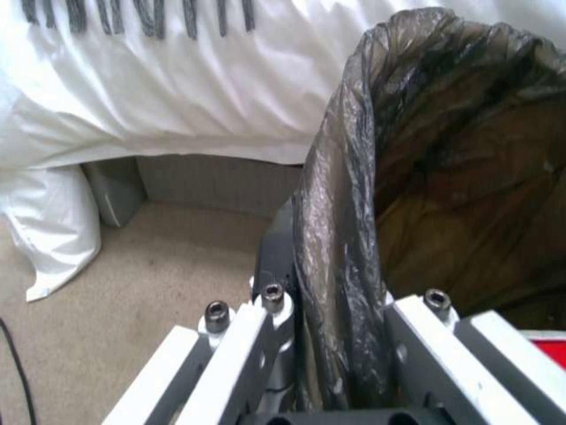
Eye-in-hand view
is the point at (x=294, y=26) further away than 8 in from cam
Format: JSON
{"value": true}

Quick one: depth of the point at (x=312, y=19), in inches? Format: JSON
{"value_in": 16.0}

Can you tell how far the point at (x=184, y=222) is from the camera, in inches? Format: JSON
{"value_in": 31.6}

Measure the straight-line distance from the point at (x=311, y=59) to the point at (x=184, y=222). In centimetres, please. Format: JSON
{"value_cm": 52.5}

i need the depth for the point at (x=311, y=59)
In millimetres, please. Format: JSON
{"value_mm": 429}

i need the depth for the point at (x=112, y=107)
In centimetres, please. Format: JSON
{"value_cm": 55.4}

